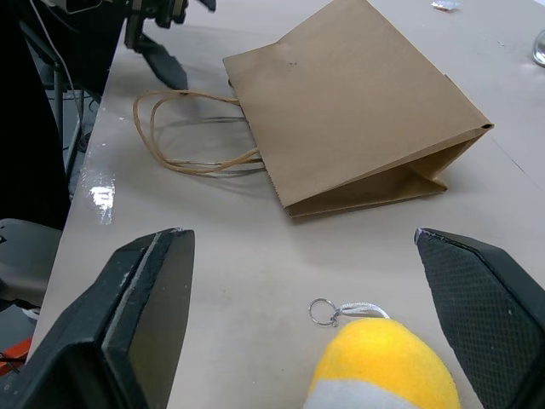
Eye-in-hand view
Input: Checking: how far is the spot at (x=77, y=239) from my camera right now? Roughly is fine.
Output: Somewhere near 0.22 m.
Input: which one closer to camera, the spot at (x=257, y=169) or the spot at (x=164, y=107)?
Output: The spot at (x=257, y=169) is closer.
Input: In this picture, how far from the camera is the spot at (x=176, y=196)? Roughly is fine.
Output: Approximately 0.24 m.
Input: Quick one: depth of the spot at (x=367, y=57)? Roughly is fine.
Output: That's 0.27 m.
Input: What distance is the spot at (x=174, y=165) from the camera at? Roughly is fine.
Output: The camera is 0.26 m from the spot at (x=174, y=165).
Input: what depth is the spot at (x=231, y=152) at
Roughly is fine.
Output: The spot at (x=231, y=152) sits about 0.28 m away.
